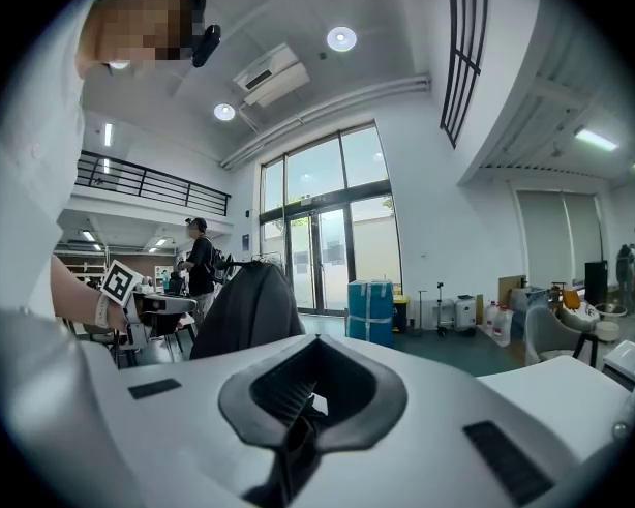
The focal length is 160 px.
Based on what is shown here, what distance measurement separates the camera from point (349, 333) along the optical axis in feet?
5.956

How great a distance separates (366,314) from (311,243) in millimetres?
1951

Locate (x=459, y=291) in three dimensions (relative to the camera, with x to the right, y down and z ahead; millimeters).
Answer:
(2174, 577, 1843)

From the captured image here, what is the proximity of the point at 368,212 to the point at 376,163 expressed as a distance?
103.3cm

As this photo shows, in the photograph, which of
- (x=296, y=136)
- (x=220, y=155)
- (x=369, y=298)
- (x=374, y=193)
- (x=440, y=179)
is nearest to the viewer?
(x=369, y=298)

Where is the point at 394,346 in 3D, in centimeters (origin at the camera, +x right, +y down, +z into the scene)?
(97.7, 118.2, 169.6)

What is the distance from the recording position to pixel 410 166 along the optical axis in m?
2.264

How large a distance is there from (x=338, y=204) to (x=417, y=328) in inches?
104.25

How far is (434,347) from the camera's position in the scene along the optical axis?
1419 millimetres

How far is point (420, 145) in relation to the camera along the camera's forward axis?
2137mm

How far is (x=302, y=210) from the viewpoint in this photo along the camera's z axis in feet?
10.990

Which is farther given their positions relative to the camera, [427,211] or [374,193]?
[374,193]

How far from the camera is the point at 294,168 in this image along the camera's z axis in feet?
11.869

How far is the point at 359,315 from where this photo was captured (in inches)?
69.15

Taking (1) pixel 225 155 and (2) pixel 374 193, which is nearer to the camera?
(2) pixel 374 193

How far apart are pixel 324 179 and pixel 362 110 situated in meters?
1.793

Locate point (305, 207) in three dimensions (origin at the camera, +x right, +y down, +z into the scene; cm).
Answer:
(-26.3, -101.8, 332.0)

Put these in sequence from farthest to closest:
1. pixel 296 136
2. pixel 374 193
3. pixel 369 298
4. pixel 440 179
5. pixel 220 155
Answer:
pixel 220 155
pixel 296 136
pixel 374 193
pixel 440 179
pixel 369 298

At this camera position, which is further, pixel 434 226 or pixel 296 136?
pixel 296 136

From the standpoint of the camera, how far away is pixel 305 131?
3.115 m

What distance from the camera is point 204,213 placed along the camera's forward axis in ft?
11.223

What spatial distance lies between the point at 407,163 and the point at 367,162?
0.834 m

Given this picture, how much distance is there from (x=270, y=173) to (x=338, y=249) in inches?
115.37
